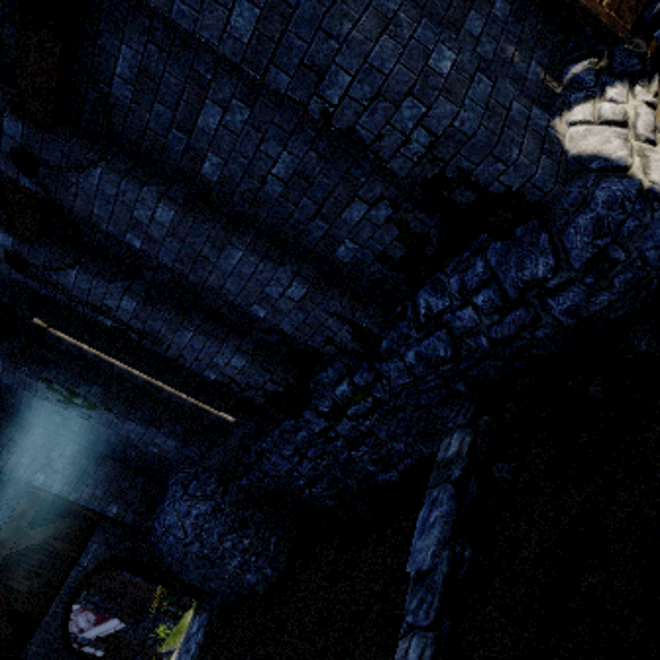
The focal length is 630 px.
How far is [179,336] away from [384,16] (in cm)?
519

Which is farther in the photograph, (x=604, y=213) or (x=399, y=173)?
(x=399, y=173)

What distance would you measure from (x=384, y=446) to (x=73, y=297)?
173 inches

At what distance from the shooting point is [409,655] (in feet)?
17.0

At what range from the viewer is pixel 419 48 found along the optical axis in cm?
455

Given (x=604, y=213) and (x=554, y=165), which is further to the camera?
(x=554, y=165)

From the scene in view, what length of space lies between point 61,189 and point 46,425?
849cm

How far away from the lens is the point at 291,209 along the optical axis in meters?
6.31

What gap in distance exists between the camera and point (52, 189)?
698cm

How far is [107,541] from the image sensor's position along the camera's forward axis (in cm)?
1384

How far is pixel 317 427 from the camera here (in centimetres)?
896

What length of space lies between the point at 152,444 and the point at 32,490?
124 inches

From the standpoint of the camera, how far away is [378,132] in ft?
15.8

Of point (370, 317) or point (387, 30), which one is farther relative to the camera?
point (370, 317)

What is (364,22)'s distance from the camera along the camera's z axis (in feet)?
14.4

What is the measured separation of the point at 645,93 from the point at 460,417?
11.9ft

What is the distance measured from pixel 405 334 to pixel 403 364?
0.37m

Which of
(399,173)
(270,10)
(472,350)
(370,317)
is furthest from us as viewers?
(370,317)

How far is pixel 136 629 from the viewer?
31.5 meters

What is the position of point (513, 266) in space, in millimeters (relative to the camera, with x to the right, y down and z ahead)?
(1594, -553, 5164)

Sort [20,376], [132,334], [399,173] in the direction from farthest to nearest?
[20,376]
[132,334]
[399,173]

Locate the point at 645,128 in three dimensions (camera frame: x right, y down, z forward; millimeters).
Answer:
(2725, -1745, 4965)

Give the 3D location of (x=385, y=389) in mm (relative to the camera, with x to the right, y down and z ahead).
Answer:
(728, 702, 7536)
